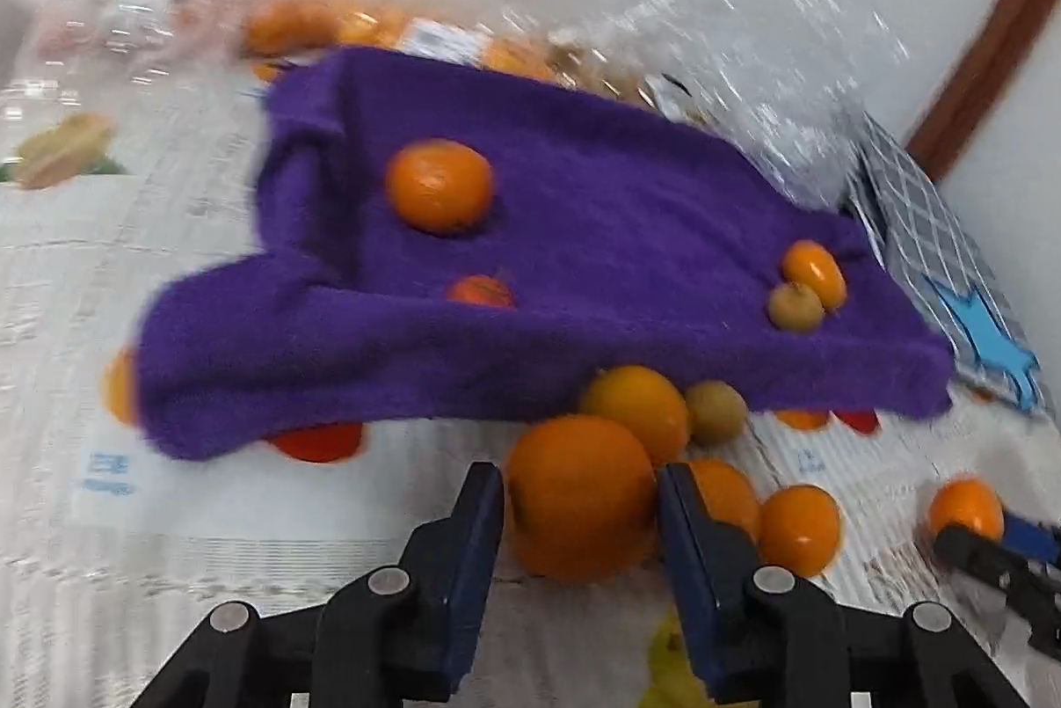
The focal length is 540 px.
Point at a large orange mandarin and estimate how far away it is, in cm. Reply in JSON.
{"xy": [438, 181], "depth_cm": 19.2}
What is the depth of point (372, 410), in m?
0.143
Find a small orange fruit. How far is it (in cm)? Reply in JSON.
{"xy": [633, 396], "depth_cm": 15.5}
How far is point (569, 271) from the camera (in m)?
0.228
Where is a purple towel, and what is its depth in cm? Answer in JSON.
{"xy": [638, 241], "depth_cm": 26.8}
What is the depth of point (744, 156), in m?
0.355
